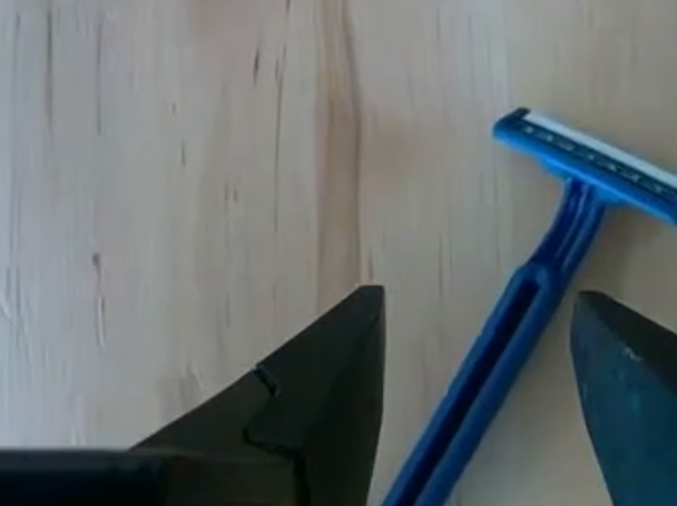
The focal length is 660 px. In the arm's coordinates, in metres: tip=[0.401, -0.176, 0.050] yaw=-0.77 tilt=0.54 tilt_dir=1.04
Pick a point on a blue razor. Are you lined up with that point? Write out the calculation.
Blue razor: at (611, 179)
Where the gripper would land: (488, 330)
Gap right in the picture ≈ 0.024 m
Gap up in the picture ≈ 0.027 m
Picture right, in the arm's axes = (cos(yaw), sin(yaw)) = (cos(-0.77), sin(-0.77)) = (0.718, -0.696)
Picture up, in the arm's axes = (-sin(yaw), cos(yaw)) = (0.696, 0.718)
Move = gap right * picture right + gap up * picture up = 0.024 * (0.718, -0.696) + 0.027 * (0.696, 0.718) = (0.036, 0.003) m
Goal = tip + move = (0.401, -0.176) + (0.036, 0.003) = (0.437, -0.173) m
Length of the move = sqrt(0.036^2 + 0.003^2) = 0.036 m
Lined up (within 0.02 m)? 0.036 >= 0.02, so no
